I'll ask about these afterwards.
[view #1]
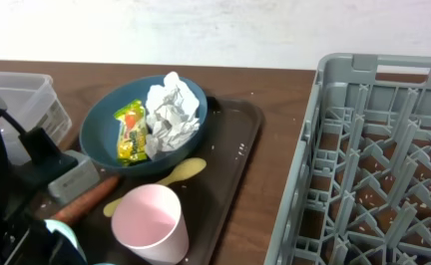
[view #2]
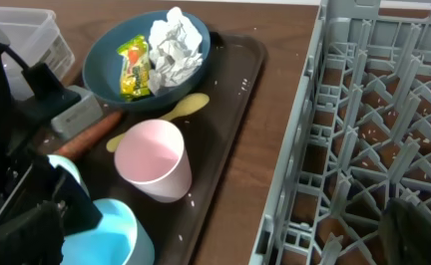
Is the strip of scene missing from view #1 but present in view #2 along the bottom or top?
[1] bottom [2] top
1

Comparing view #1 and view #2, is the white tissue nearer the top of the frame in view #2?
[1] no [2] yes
2

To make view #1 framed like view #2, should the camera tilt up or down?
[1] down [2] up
1

